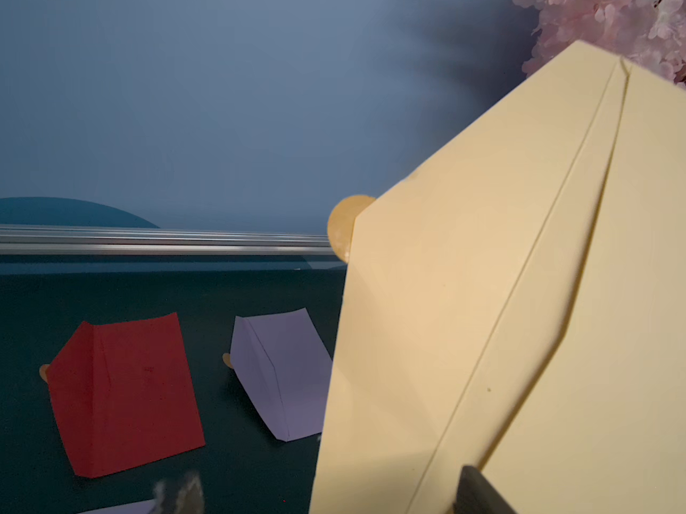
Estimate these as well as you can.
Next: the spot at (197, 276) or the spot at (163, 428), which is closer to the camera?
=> the spot at (163, 428)
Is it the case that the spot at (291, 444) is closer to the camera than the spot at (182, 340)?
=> yes
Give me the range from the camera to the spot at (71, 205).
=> roughly 511 mm
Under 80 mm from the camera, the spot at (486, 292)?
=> no
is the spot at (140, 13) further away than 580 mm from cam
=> no
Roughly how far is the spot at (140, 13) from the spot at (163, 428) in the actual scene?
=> roughly 459 mm
